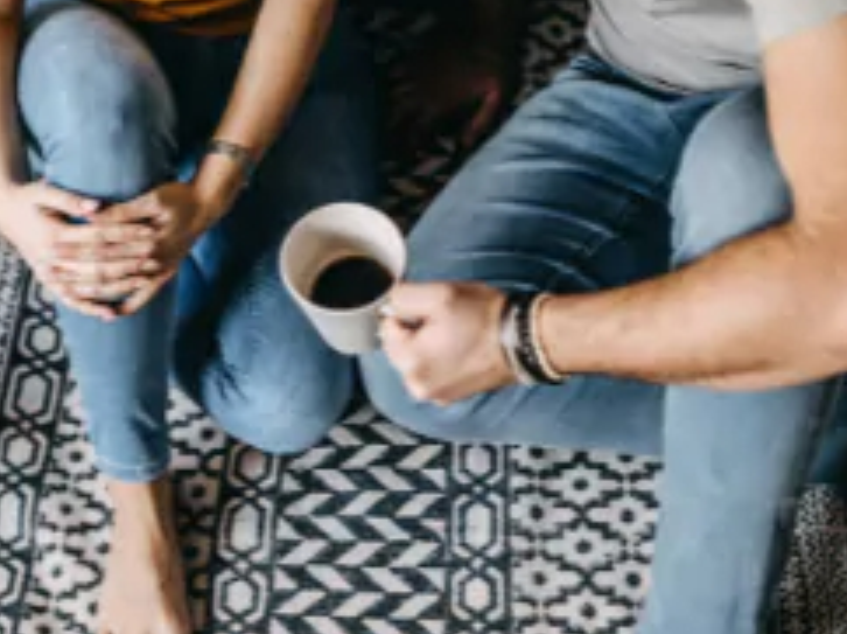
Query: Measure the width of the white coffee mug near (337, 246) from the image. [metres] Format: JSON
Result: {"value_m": 0.08}
